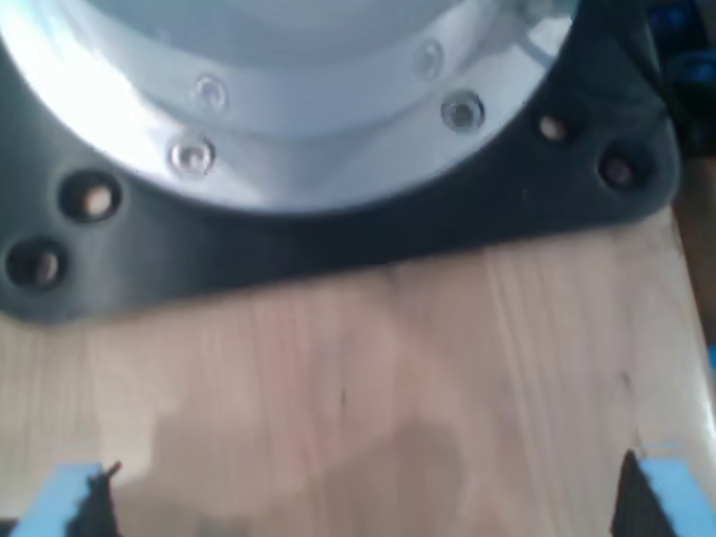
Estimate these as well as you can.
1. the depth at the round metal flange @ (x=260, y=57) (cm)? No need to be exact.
14 cm
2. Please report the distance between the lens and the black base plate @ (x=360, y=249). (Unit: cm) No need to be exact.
18 cm
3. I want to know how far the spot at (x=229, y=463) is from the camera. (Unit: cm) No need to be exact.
18 cm
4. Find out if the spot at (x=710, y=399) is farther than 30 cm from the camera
no
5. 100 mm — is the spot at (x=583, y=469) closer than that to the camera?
no
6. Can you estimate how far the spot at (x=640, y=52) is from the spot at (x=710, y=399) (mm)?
75 mm
